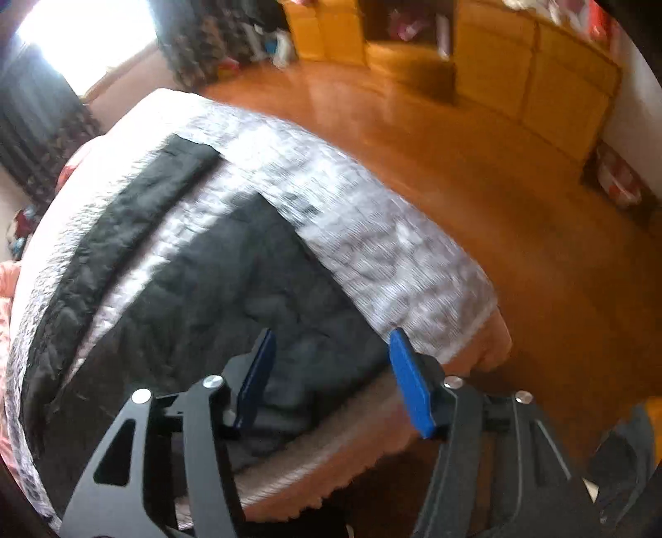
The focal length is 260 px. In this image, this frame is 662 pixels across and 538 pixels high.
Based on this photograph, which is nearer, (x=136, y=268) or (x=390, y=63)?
(x=136, y=268)

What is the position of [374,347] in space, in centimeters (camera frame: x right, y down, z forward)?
(3.1, 5.5, 17.8)

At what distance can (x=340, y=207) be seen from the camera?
226 millimetres

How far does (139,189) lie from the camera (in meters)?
0.323

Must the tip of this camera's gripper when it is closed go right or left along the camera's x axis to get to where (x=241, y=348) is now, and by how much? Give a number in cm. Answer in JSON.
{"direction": "left", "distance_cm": 7.3}

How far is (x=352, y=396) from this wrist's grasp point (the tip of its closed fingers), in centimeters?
6.7

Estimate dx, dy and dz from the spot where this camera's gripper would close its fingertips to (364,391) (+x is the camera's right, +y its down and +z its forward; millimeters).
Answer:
(23, 49, 40)

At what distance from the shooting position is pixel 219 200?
0.264 metres

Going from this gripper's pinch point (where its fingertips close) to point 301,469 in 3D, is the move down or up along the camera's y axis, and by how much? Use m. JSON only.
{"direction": "down", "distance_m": 0.111}

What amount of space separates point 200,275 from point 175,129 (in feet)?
1.336

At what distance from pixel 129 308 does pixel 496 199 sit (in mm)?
1011

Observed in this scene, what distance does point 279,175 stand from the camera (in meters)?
0.260

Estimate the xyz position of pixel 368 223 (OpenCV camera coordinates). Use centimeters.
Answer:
(3.2, -4.2, 21.4)

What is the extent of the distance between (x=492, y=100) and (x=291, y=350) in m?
1.498

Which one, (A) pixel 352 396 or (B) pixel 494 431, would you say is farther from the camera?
(A) pixel 352 396

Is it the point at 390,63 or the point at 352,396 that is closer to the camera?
the point at 352,396

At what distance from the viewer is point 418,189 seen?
32.28 inches

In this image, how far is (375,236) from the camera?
0.685 feet

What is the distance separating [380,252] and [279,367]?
0.392 feet

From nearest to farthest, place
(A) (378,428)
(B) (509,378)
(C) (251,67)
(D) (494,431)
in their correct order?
(D) (494,431), (A) (378,428), (B) (509,378), (C) (251,67)

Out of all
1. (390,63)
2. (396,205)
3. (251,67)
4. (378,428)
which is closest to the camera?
(378,428)

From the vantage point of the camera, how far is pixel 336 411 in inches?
6.51

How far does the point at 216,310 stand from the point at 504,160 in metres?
1.141

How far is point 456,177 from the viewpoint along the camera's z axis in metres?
0.815

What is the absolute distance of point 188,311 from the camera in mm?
202

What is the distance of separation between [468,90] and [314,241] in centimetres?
145.9

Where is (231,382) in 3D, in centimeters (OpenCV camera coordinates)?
(-3.3, 3.6, 7.3)
